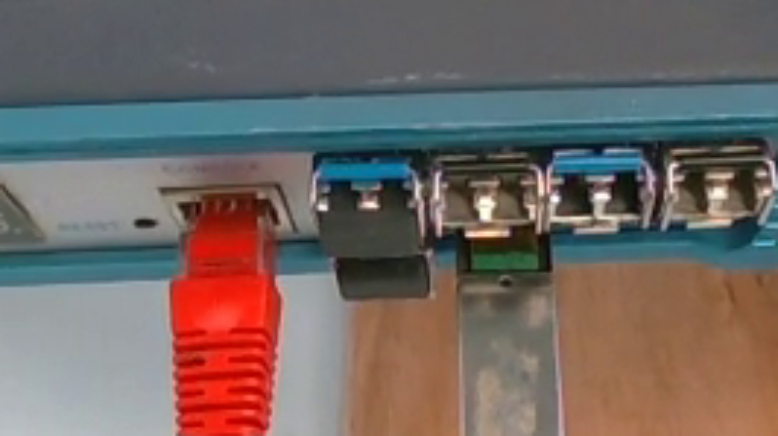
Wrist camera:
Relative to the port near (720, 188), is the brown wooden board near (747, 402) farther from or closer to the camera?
farther

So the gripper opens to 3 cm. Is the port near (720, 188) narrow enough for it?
yes

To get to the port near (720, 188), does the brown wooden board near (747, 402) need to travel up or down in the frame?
up

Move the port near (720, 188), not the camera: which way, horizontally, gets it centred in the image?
left

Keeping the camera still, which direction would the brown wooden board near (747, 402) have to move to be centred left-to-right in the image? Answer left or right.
left

